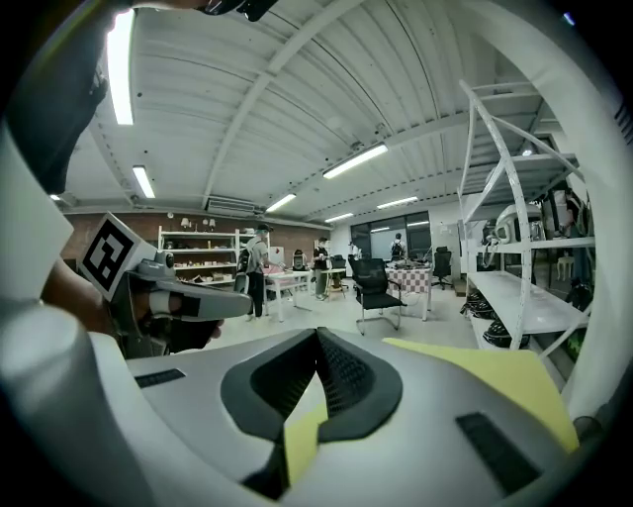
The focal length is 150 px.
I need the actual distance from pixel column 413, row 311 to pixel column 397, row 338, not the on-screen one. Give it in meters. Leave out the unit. 0.94
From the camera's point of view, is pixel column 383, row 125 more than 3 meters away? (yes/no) No.
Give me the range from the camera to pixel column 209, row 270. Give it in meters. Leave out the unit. 3.50
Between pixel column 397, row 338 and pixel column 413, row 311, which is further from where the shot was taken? pixel column 413, row 311
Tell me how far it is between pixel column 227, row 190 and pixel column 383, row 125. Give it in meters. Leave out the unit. 3.52
